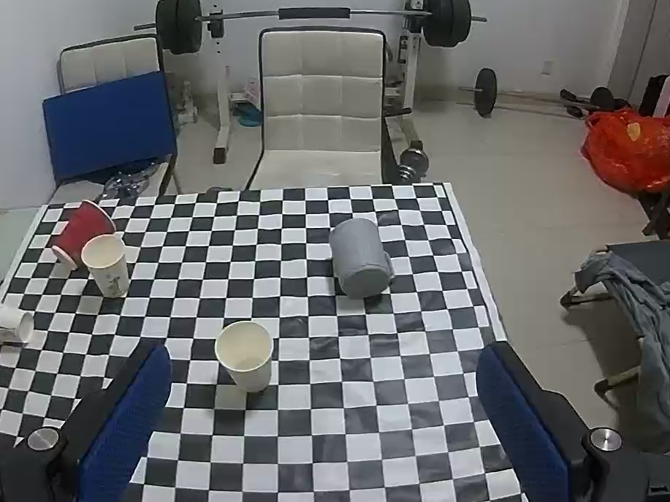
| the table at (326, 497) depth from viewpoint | 50 centimeters. |
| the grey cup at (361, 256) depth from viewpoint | 71 centimeters. |
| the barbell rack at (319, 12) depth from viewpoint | 204 centimeters. |
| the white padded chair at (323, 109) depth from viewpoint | 151 centimeters. |
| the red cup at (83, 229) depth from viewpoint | 76 centimeters. |
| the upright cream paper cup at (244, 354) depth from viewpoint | 59 centimeters. |
